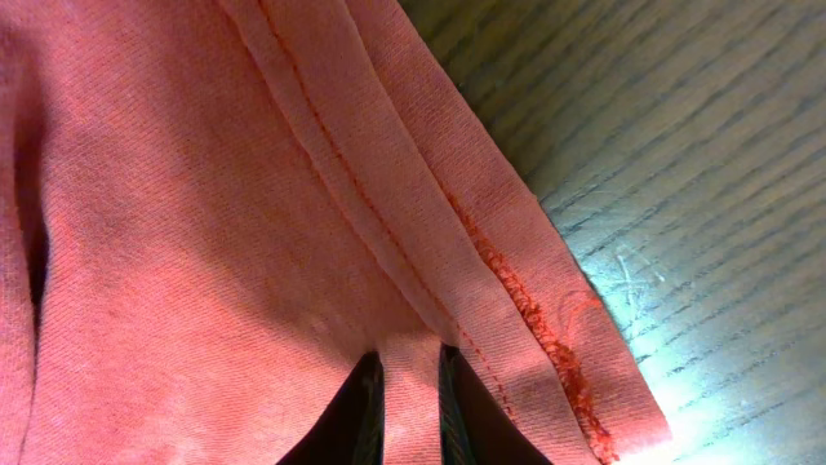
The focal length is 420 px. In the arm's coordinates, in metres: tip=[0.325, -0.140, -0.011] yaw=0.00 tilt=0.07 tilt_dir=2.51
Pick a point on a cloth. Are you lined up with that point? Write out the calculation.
Cloth: pixel (274, 220)
Going straight down, the gripper lands at: (408, 379)
Error right in the image ~ -0.028 m
Error up in the image ~ 0.038 m
Image right, in the arm's axes = (cos(yaw), sin(yaw)) = (cos(0.00), sin(0.00)) = (1.000, 0.000)
Image up, in the arm's axes = (-sin(yaw), cos(yaw)) = (0.000, 1.000)
Move = error right * image right + error up * image up = -0.028 * (1.000, 0.000) + 0.038 * (0.000, 1.000) = (-0.028, 0.038) m
New position = tip + move = (0.325, -0.140) + (-0.028, 0.038) = (0.297, -0.102) m
Length of the move = sqrt((-0.028)**2 + 0.038**2) = 0.047 m
Lined up (within 0.02 m)? 0.047 >= 0.02, so no
